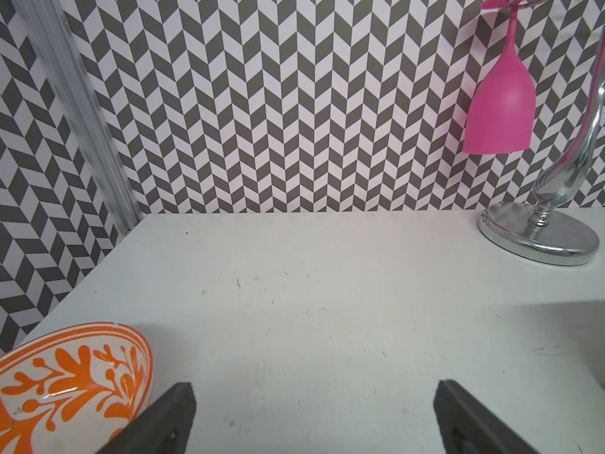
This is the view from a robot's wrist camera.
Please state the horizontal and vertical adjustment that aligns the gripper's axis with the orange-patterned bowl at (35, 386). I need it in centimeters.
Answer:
The gripper should go 20.2 centimeters to the left and 8.9 centimeters down.
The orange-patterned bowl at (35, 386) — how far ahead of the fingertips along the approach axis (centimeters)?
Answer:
The orange-patterned bowl at (35, 386) is 6.4 centimeters ahead.
